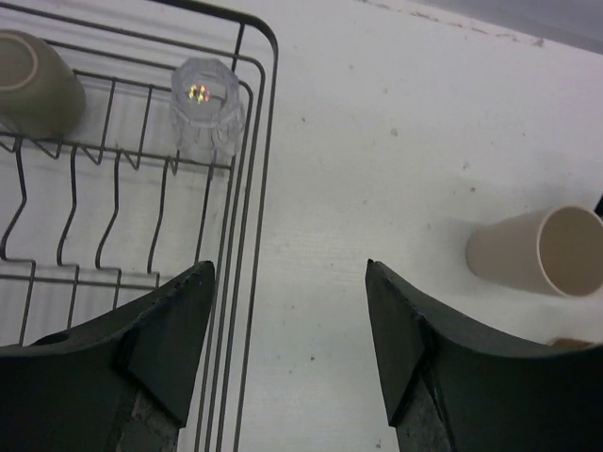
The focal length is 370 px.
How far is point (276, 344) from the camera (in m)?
0.329
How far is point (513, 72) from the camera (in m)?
0.428
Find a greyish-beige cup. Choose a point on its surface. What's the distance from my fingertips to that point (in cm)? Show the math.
Where the fingertips would meet: at (287, 289), depth ≈ 14.8 cm
Greyish-beige cup: at (34, 83), depth ≈ 23.9 cm
Forward = object depth − fingertip depth = 23.9 − 14.8 = 9.1 cm
Right of the fingertips ≈ -17.2 cm
Down from the fingertips ≈ -12.0 cm
Total distance = √(forward² + right² + down²) = √(9.1² + (-17.2)² + (-12.0)²) = 22.9 cm
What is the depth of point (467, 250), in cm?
38.1
